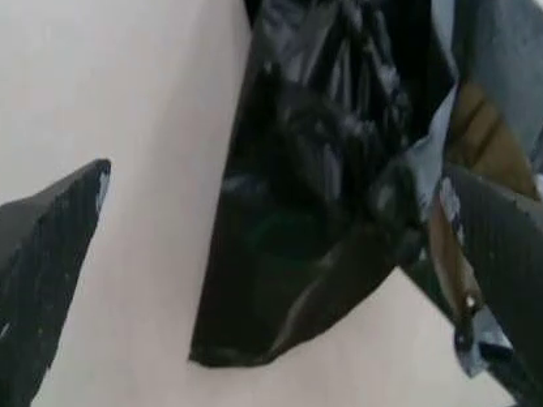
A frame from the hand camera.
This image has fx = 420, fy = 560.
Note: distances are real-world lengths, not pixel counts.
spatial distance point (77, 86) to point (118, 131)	0.049 m.
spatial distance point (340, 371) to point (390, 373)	0.099 m.
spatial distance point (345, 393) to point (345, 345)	0.071 m.
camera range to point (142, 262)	0.457 m.
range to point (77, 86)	0.370 m.
